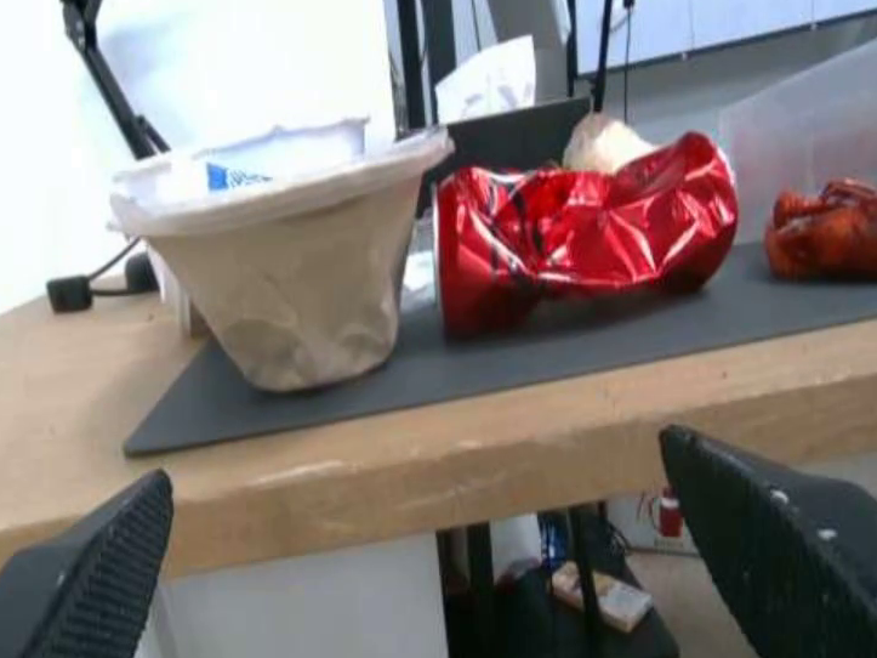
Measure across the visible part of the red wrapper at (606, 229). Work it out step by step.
Physical size ≈ 12.3 cm
Opposite edges: (438, 256), (737, 209)
Size in the image = sqrt((737 - 438)^2 + (256 - 209)^2) = 303 px
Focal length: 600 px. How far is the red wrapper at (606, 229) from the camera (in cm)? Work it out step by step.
Distance = focal length * physical size / size in the image = 600 * 12.3 / 303 = 24.4 cm
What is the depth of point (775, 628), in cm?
8.5
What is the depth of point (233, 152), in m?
0.414
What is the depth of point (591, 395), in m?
0.194
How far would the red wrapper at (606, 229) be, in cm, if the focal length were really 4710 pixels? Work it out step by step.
Distance = focal length * physical size / size in the image = 4710 * 12.3 / 303 = 191.2 cm
